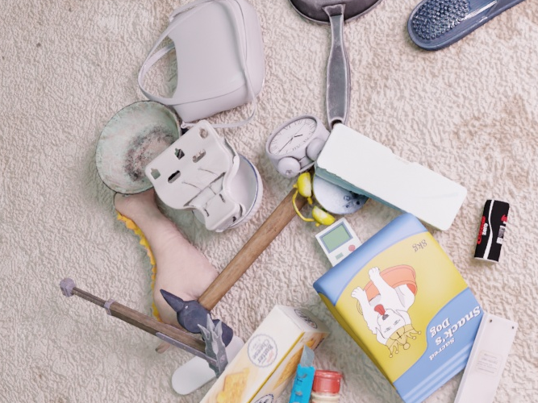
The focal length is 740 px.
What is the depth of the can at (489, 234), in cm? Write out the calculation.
Opposite edges: (498, 200), (485, 261)
Actual size across the line of sight ≈ 8.1 cm
Apparent size = √((498 − 485)² + (261 − 200)²) = 62 px
Distance = focal length × actual size / apparent size = 740 × 8.1 / 62 = 96.7 cm
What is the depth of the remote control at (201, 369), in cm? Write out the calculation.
Opposite edges: (172, 388), (243, 341)
Actual size across the line of sight ≈ 12.9 cm
Apparent size = √((243 − 172)² + (388 − 341)²) = 85 px
Distance = focal length × actual size / apparent size = 740 × 12.9 / 85 = 112.3 cm
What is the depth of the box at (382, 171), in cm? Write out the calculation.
Opposite edges: (324, 145), (457, 213)
Actual size across the line of sight ≈ 19.9 cm
Apparent size = √((457 − 324)² + (213 − 145)²) = 149 px
Distance = focal length × actual size / apparent size = 740 × 19.9 / 149 = 98.8 cm
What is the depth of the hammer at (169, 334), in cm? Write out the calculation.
Opposite edges: (65, 278), (227, 364)
Actual size across the line of sight ≈ 27.2 cm
Apparent size = √((227 − 65)² + (364 − 278)²) = 183 px
Distance = focal length × actual size / apparent size = 740 × 27.2 / 183 = 110.0 cm
